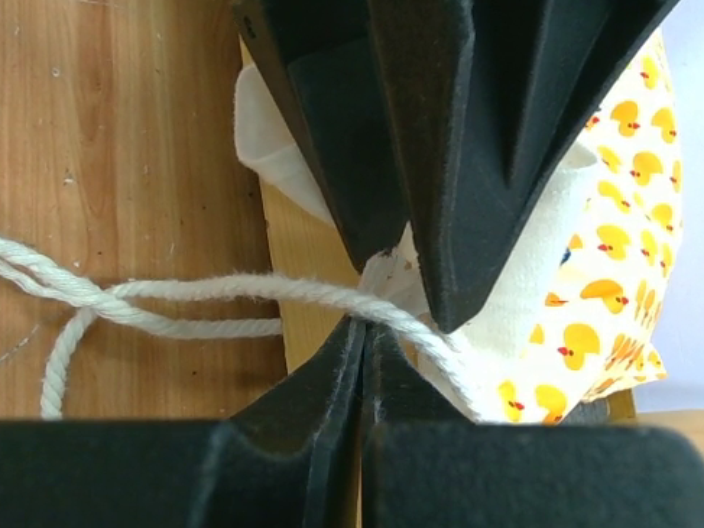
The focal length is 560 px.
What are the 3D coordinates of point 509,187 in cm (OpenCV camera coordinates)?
(3.4, -1.6, 11.8)

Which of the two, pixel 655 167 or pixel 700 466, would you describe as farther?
pixel 655 167

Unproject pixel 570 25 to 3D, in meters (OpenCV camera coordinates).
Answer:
(0.043, -0.047, 0.107)

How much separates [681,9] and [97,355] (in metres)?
0.595

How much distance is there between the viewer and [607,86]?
112 millimetres

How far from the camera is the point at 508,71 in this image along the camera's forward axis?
102 millimetres

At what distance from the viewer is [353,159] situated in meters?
0.147

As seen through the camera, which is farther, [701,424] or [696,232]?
[696,232]

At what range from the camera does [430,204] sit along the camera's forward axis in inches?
4.22

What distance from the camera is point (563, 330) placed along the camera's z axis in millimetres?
180

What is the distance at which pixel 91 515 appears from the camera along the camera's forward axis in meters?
0.031

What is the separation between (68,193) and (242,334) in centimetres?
9.0

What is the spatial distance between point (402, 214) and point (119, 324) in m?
0.112

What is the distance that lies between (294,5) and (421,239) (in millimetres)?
63

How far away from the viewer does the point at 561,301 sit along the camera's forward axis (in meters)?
0.186

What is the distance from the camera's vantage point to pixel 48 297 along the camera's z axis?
184mm

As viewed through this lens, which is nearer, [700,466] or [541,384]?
[700,466]
